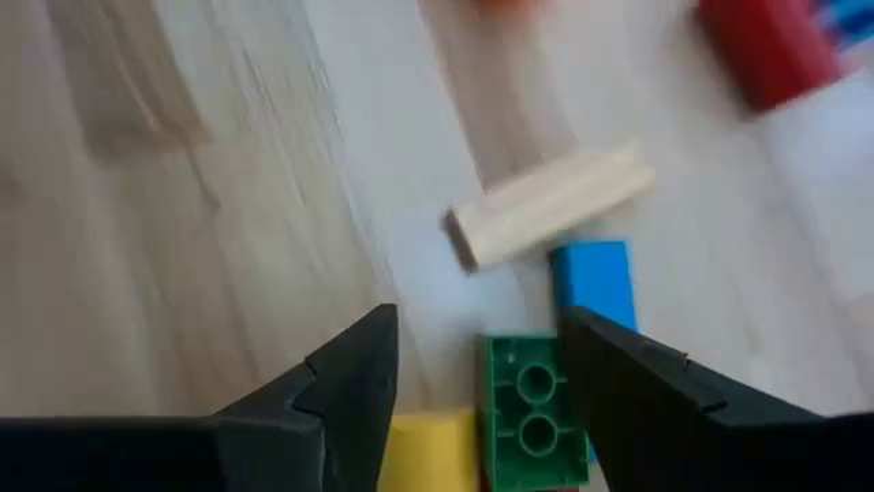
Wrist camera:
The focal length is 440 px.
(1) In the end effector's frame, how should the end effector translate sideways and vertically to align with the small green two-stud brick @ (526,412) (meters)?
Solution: 0.016 m right, 0.041 m down
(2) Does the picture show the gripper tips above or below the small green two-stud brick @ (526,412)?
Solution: above
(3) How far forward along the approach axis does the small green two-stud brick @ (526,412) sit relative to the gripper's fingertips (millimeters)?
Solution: 16 mm
